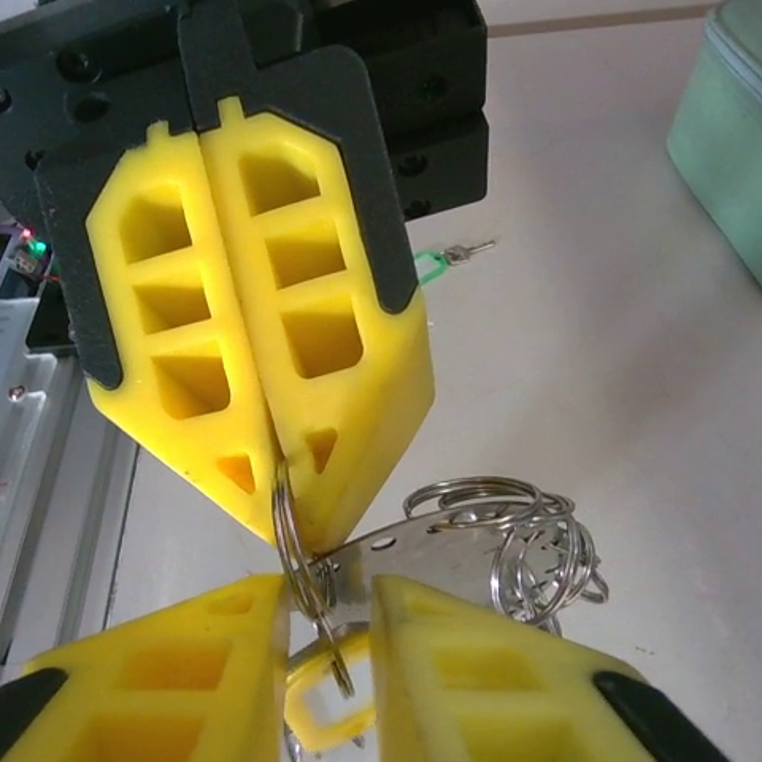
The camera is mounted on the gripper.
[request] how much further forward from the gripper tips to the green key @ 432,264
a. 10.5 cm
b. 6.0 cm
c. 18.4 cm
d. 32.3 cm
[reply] d
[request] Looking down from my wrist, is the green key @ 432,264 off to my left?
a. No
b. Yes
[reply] a
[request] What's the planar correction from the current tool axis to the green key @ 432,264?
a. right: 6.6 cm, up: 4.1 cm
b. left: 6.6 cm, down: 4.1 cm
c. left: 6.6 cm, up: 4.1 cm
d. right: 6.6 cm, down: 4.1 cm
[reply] d
